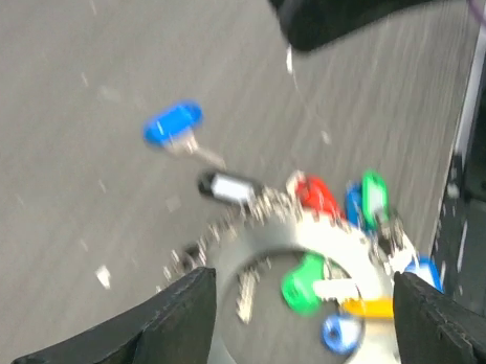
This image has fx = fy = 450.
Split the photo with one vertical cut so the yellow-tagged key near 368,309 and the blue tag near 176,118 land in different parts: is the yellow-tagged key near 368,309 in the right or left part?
right
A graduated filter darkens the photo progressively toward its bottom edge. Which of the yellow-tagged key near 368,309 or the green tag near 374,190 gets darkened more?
the yellow-tagged key
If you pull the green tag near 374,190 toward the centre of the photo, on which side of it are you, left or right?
left
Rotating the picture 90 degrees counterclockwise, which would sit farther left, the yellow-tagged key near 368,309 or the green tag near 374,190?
the green tag
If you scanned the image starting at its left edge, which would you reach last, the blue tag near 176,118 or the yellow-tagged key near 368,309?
the yellow-tagged key
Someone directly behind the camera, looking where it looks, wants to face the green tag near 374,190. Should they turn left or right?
right
